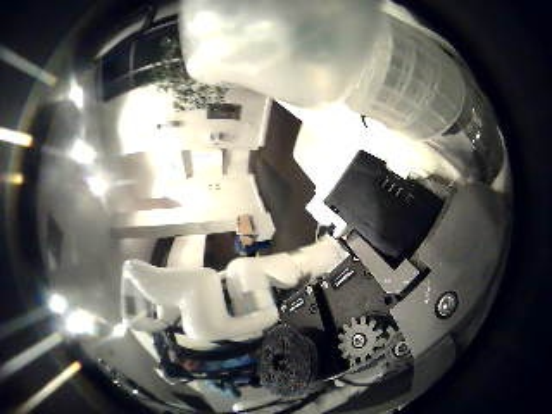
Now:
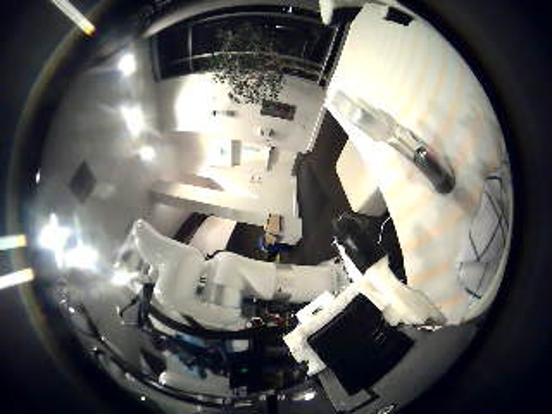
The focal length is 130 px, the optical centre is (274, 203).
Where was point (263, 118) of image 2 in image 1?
[210, 122]
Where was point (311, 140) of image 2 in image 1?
[261, 135]
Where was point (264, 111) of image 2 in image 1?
[210, 115]
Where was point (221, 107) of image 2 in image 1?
[166, 119]
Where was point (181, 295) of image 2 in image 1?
[220, 319]
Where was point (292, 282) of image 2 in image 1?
[305, 262]
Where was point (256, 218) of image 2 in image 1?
[225, 224]
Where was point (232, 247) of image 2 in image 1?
[208, 261]
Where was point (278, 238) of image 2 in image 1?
[254, 238]
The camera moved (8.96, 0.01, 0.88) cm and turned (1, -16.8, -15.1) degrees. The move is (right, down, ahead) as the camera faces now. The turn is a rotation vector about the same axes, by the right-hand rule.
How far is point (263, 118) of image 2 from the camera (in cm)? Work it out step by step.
Same point in image 1: (210, 122)
Lens distortion: too large to triangulate
Depth ≈ 262.3 cm
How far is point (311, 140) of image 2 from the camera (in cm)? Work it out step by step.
Same point in image 1: (261, 135)
Lens distortion: too large to triangulate
Depth ≈ 296.0 cm
